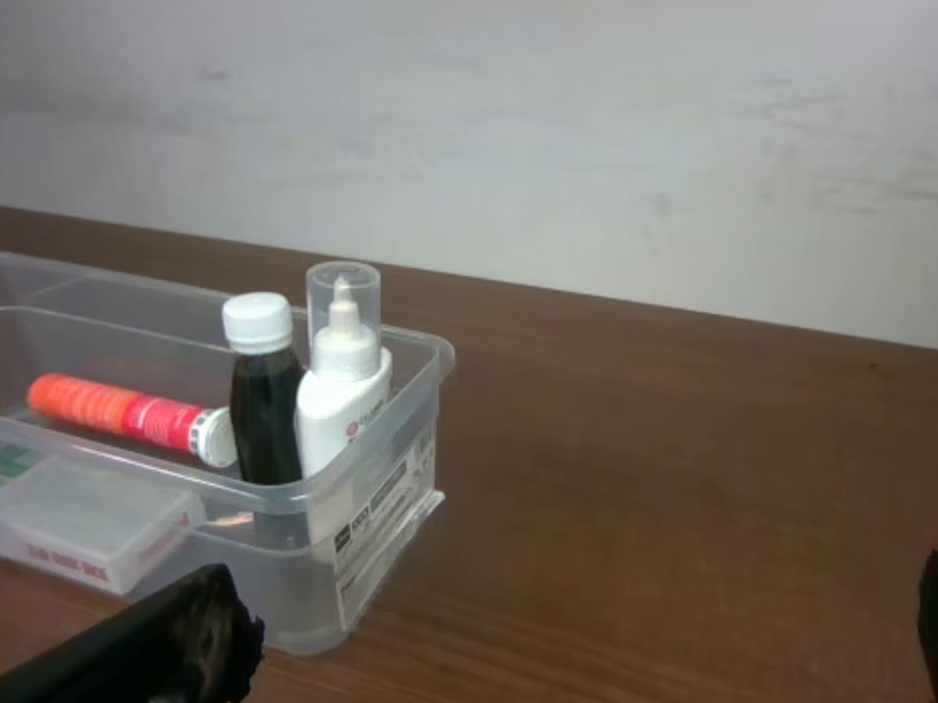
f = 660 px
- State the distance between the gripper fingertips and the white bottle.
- approx 0.209 metres
